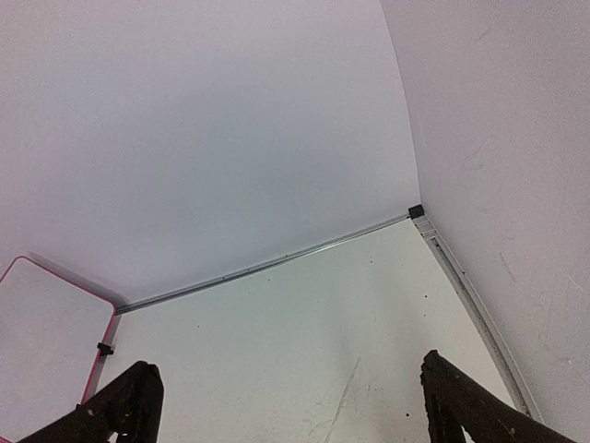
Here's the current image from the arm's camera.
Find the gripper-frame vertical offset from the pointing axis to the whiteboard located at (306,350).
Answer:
304 millimetres down
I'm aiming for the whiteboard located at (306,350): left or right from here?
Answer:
right
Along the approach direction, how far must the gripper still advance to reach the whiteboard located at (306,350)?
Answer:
274 millimetres
